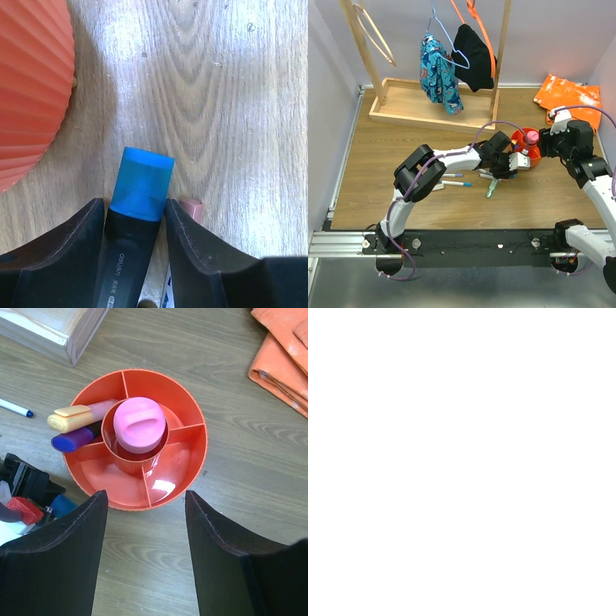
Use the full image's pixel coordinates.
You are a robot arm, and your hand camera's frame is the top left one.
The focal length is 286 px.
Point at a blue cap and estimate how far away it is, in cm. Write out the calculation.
Location: (143, 182)
Edges: (134, 217), (150, 152)
Apparent size = sqrt((150 - 134)**2 + (217 - 152)**2) = 67 px
Physical size ~ 3.3 cm
Depth = focal length * physical size / apparent size = 286 * 3.3 / 67 = 14.1 cm
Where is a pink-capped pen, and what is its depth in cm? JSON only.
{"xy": [191, 205], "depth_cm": 14.7}
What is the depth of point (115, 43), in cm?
14.9
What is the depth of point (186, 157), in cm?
15.1
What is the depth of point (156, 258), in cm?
15.7
